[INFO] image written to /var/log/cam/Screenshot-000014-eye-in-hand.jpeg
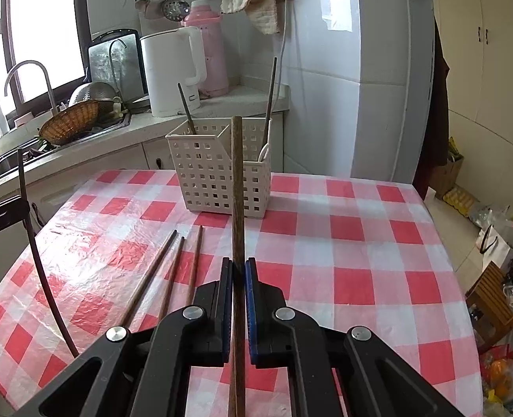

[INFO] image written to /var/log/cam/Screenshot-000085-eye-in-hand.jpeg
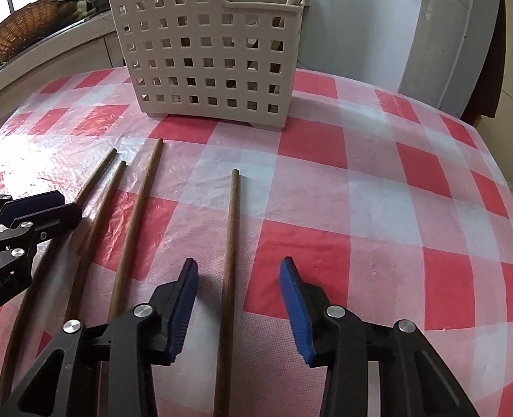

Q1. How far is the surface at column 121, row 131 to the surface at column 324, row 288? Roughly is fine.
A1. about 22 centimeters

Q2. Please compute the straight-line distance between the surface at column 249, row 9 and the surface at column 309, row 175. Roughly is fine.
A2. about 12 centimeters

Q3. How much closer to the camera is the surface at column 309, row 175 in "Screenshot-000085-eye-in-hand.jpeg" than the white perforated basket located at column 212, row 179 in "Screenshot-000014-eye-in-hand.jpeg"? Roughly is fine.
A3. 20 centimeters

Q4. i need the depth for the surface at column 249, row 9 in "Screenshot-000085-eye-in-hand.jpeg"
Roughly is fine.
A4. about 12 centimeters

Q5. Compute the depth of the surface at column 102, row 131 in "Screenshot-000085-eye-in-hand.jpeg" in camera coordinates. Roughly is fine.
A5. about 20 centimeters

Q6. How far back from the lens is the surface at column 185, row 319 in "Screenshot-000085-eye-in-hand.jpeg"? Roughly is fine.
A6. about 9 centimeters

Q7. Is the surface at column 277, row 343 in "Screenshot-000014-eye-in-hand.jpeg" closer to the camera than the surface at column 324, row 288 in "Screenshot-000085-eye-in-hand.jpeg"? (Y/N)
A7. Y

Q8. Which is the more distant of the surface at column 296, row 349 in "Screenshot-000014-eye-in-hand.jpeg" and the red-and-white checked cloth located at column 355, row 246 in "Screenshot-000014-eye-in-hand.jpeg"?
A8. the red-and-white checked cloth located at column 355, row 246 in "Screenshot-000014-eye-in-hand.jpeg"

